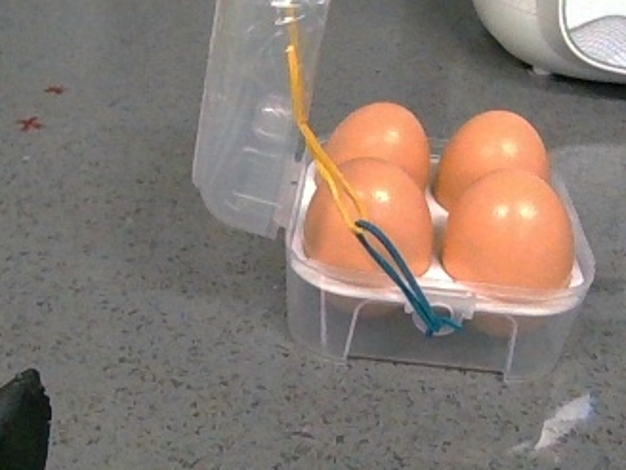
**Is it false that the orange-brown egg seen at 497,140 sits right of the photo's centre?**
No.

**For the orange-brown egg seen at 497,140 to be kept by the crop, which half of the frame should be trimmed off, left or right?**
Left.

